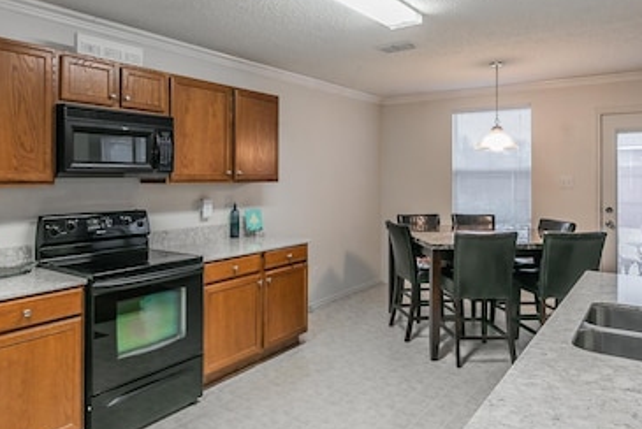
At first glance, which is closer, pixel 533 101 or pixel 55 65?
pixel 55 65

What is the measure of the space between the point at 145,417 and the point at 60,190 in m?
1.43

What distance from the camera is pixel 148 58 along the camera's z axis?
3.41 m

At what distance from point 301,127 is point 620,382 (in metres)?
3.99

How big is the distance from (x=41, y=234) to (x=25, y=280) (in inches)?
16.2

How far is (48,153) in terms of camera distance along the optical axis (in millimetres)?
2547

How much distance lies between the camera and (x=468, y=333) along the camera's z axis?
14.9ft

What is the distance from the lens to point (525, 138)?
5.44m

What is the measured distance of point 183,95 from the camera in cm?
330

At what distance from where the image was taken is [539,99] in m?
5.30

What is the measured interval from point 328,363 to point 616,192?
336 cm

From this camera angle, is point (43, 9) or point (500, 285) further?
point (500, 285)

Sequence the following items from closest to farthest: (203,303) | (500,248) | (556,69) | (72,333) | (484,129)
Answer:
(72,333)
(203,303)
(500,248)
(556,69)
(484,129)

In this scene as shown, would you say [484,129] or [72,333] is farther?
[484,129]

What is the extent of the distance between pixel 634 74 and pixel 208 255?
435 cm

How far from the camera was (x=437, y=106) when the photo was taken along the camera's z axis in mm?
5923

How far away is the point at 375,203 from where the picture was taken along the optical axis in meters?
6.36

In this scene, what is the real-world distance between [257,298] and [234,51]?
198cm

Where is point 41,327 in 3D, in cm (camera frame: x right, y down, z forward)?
(-132, 53, 226)

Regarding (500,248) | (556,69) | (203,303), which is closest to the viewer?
(203,303)

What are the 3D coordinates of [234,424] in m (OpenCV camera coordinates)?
(-0.50, 1.17, 2.82)

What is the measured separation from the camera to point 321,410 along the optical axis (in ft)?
9.90

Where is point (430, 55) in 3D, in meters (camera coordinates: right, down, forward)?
(0.91, -1.35, 4.09)
